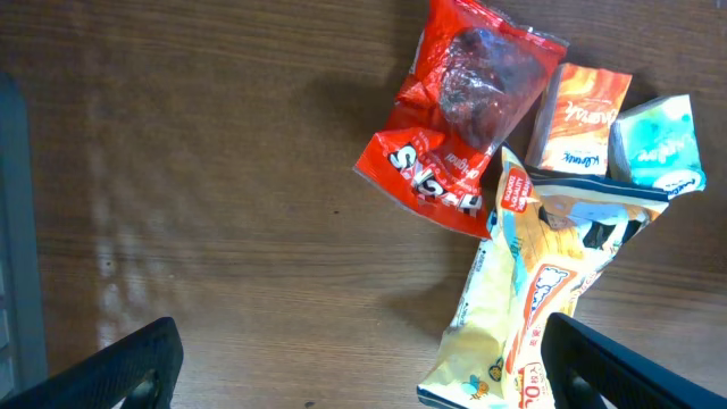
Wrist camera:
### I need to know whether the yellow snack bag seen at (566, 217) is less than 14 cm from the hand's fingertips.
Nope.

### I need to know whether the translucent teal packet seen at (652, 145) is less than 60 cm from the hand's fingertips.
Yep.

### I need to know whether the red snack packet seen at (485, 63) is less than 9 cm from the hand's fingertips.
Nope.

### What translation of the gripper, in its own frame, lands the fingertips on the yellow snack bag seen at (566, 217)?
13.3 cm right; 4.1 cm down; 14.3 cm forward.

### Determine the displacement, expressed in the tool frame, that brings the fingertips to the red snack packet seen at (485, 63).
8.0 cm right; 5.0 cm up; 18.7 cm forward.

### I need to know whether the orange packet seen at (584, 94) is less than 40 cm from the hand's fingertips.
Yep.

